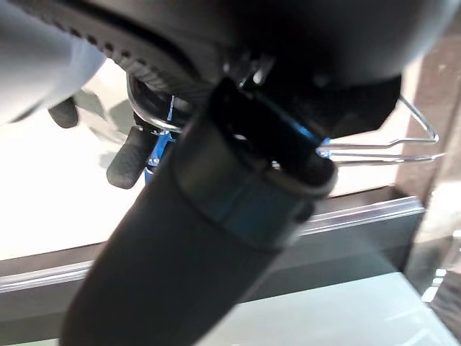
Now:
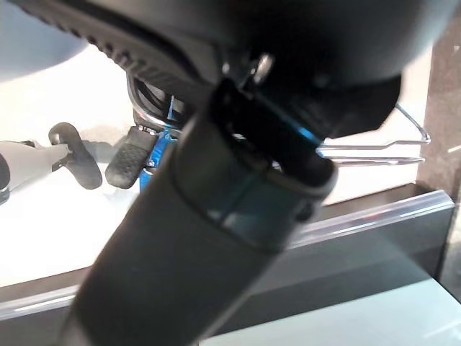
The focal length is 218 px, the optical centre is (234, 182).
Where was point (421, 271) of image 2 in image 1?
[388, 265]
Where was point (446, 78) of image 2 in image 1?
[432, 94]
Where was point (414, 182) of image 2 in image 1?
[391, 184]
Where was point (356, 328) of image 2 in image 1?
[325, 310]
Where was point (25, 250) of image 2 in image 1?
[23, 229]
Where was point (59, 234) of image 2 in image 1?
[57, 216]
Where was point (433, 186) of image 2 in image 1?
[406, 190]
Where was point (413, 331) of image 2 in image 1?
[374, 316]
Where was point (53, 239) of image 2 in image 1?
[51, 220]
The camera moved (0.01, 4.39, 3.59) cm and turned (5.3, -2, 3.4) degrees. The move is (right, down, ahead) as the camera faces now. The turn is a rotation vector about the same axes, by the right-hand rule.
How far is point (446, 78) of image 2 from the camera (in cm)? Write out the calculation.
Same point in image 1: (432, 94)
Lens distortion: small
Corrected for the turn = (432, 94) rotated by (-5.3, 2, -3.4) degrees = (434, 103)
Shift in y = 103 − 78 = 25 px
Pixels from centre = 103 − 182 = -79 px
Depth = (focal length × move down − pixels from centre × move ahead) ÷ shift = (218 × 4.39 − (-79) × 3.59) ÷ 25 = (957.02 − (-283.61)) ÷ 25 = 1240.63 ÷ 25 = 49.6 cm
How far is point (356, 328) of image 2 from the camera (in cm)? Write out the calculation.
Same point in image 1: (325, 310)
Lens distortion: small
Corrected for the turn = (325, 310) rotated by (-5.3, 2, -3.4) degrees = (349, 335)
Shift in x = 349 − 356 = -7 px, too small to triangulate
Depth by eye ≈ 61.0 cm
